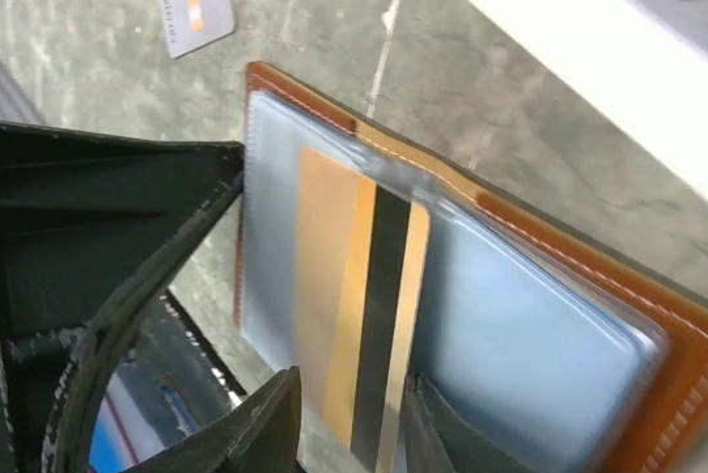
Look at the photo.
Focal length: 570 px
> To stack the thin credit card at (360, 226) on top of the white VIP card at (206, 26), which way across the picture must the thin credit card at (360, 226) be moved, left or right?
left
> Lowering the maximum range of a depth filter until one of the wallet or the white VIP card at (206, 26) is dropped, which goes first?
the white VIP card
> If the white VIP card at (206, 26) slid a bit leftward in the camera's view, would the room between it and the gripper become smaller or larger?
larger
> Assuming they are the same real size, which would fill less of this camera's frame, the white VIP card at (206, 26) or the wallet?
the white VIP card
